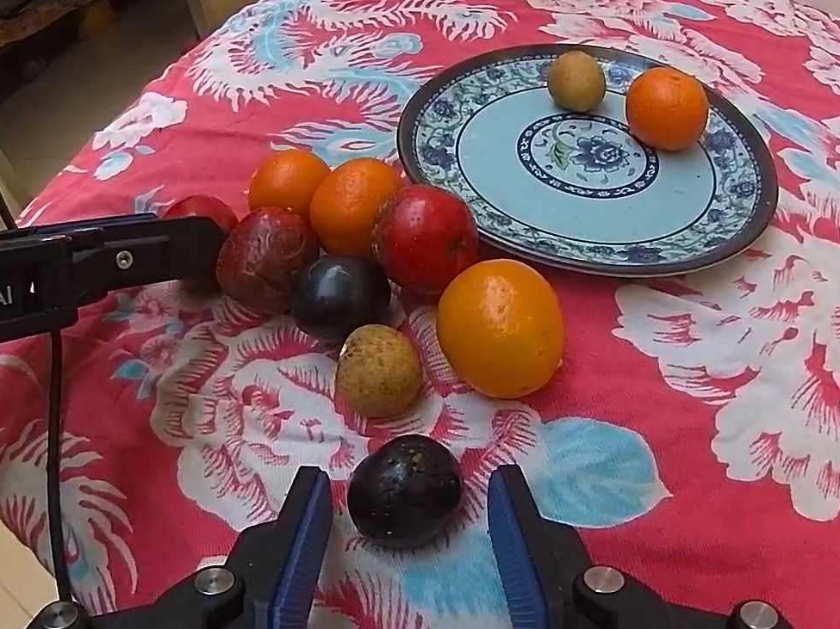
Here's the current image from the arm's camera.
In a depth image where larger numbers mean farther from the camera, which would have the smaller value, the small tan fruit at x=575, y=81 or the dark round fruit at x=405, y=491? the dark round fruit
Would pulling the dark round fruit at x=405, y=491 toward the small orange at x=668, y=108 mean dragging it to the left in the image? no
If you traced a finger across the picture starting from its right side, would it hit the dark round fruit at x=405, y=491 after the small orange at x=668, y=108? yes
